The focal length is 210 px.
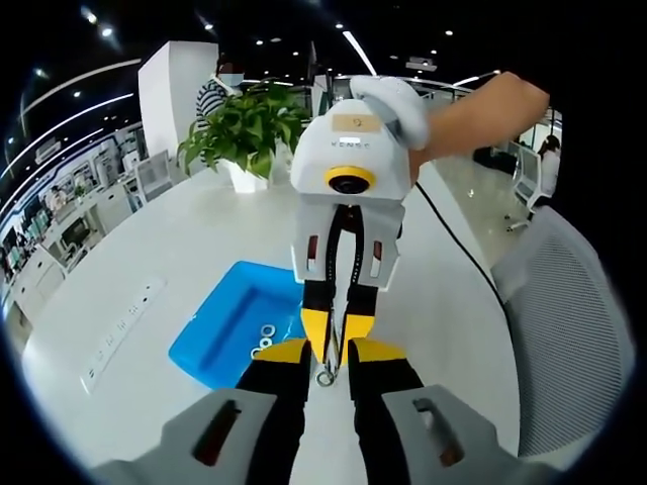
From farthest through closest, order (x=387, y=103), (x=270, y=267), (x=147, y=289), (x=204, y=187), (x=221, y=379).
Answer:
(x=204, y=187), (x=147, y=289), (x=270, y=267), (x=221, y=379), (x=387, y=103)

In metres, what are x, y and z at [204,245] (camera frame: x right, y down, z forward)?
(-0.267, 0.004, 0.409)

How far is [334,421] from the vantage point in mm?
154

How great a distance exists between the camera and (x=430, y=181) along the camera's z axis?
0.662 meters

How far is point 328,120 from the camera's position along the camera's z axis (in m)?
0.100

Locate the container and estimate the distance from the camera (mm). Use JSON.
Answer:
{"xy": [266, 329], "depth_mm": 246}

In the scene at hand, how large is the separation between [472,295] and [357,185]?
282 mm

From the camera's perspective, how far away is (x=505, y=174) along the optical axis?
352.9 cm

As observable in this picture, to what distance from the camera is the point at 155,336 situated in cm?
21.9

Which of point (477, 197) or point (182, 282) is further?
point (477, 197)

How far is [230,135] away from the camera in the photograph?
0.461m

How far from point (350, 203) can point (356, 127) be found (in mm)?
64

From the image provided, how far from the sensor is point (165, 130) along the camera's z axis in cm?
205.1

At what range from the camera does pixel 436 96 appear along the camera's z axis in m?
4.179

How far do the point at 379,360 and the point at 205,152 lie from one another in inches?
25.27

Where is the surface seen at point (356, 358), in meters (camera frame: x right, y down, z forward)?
(0.013, 0.053, 0.087)

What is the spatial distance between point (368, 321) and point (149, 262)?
1.617ft

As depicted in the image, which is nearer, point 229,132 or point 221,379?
point 221,379
